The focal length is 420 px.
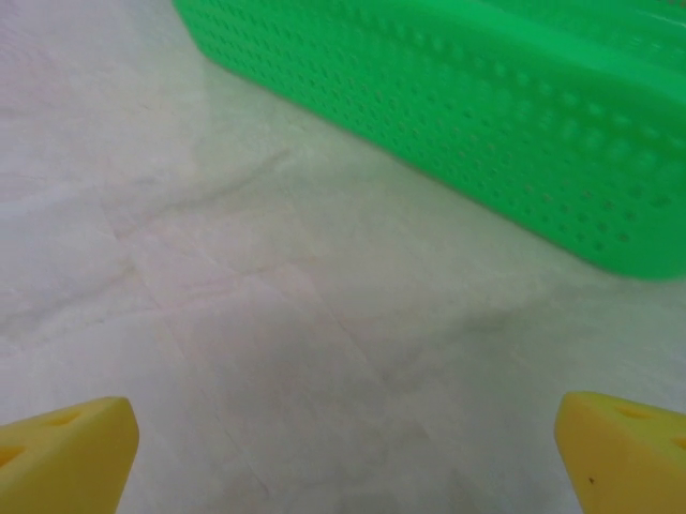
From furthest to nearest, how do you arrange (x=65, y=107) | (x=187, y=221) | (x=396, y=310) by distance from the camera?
1. (x=65, y=107)
2. (x=187, y=221)
3. (x=396, y=310)

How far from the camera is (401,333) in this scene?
16.5cm

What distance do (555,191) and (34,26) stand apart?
0.361m

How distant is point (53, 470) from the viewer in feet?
0.225

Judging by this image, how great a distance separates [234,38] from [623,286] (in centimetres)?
21.8

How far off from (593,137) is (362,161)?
113mm

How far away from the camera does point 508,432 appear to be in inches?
5.66

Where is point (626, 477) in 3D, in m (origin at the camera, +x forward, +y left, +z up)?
(0.072, -0.050, -0.038)

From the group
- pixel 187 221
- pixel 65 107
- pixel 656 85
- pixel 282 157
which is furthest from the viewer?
pixel 65 107

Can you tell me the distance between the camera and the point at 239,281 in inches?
7.07

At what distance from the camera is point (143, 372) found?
15.9 cm

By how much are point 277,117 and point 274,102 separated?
0.013 metres

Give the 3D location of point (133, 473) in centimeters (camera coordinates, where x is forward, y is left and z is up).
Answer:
(14.0, 6.9, -7.2)

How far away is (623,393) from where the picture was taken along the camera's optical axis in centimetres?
14.9

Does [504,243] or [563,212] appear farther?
[504,243]

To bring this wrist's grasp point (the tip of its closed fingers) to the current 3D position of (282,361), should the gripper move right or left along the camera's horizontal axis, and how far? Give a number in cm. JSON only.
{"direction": "left", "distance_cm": 2.3}

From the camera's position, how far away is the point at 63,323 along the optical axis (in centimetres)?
17.1

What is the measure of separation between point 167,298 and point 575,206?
163 millimetres

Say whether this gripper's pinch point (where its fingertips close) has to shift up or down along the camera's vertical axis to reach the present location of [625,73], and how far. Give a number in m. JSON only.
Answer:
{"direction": "up", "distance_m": 0.077}

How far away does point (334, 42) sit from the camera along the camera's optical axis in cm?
17.0

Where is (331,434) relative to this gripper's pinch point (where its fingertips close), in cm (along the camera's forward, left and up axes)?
(5.2, 0.4, -2.6)

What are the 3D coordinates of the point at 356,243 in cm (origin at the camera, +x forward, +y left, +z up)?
(18.8, -0.8, 0.7)

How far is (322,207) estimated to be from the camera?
200 mm

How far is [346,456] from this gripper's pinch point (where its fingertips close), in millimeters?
58

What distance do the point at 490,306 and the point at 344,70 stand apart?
11.6 centimetres

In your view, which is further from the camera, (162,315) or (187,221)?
(187,221)

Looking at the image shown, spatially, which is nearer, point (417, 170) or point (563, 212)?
point (563, 212)
